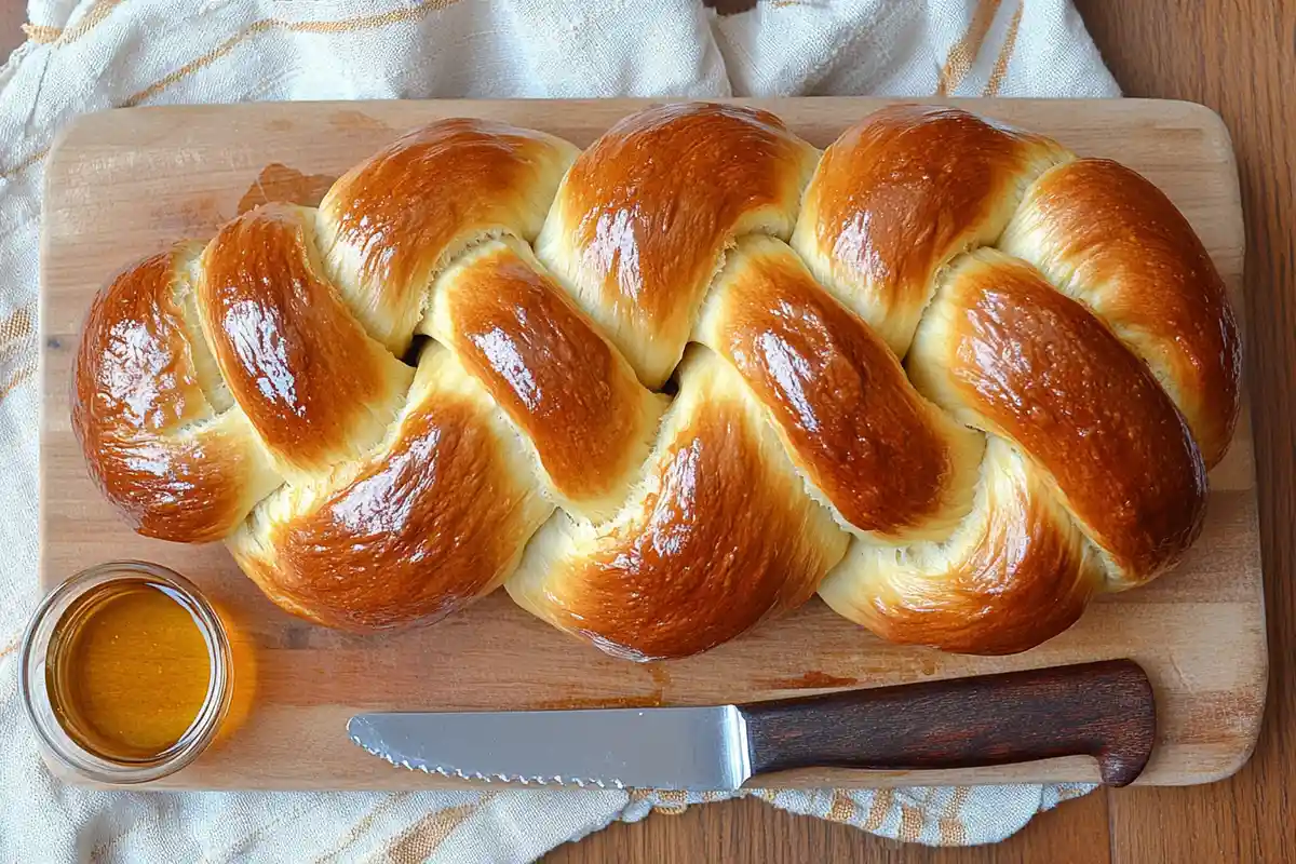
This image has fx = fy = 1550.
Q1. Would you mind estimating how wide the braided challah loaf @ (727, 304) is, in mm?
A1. Something like 150 mm.

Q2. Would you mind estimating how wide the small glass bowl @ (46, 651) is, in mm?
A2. Something like 65 mm.

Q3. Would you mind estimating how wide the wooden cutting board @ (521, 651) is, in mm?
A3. Something like 192 mm.

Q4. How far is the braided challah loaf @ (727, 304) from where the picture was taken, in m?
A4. Looks like 0.423 m.

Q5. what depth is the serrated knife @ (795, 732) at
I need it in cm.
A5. Maybe 47.7 cm.

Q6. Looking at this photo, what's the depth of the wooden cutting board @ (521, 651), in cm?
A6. Close to 49.4 cm.

